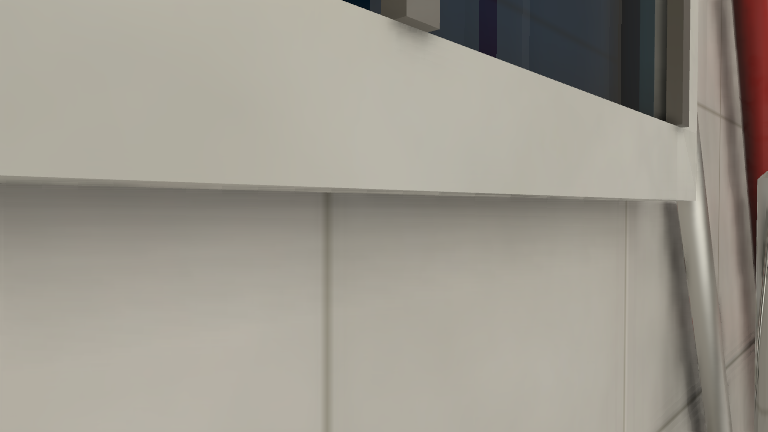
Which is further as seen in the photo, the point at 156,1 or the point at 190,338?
the point at 190,338

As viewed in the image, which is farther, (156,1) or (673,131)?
(673,131)

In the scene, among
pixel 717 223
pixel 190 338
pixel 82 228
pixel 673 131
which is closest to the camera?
pixel 82 228

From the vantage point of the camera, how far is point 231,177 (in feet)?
0.412

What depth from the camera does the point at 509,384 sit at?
298mm

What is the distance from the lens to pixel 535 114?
9.09 inches

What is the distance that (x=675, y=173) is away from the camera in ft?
1.241

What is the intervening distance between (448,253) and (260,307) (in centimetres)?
10.3

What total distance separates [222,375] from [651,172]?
28.2cm

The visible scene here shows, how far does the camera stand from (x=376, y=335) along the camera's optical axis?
22.0cm

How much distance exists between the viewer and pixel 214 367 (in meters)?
0.168

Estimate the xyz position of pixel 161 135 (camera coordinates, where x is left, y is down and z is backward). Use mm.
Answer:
(45, -16, -114)

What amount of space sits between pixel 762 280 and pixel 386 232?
1.345 ft

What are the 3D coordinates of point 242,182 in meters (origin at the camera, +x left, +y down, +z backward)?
(0.032, -0.008, -0.128)

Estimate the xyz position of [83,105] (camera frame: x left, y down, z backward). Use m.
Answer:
(0.055, -0.020, -0.103)

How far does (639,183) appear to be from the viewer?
1.068 feet

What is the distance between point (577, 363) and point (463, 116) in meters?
0.234

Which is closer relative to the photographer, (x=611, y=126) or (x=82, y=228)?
(x=82, y=228)

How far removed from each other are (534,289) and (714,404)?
0.363 metres

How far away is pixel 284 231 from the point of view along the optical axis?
18.6 cm

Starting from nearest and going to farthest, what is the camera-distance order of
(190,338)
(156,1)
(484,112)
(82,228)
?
(156,1) → (82,228) → (190,338) → (484,112)

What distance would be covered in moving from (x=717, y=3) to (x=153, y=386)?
702mm

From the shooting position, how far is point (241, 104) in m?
0.127
